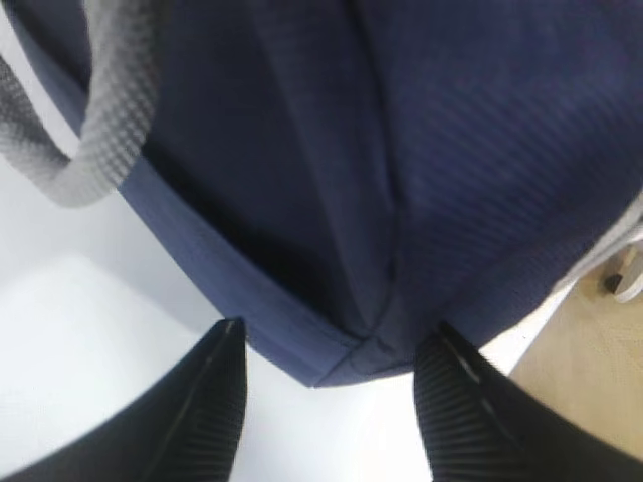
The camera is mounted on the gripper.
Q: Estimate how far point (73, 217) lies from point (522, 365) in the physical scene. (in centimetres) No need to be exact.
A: 113 cm.
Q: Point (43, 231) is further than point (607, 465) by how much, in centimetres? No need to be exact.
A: 18 cm.
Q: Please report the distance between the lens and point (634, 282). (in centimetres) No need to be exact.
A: 121 cm.
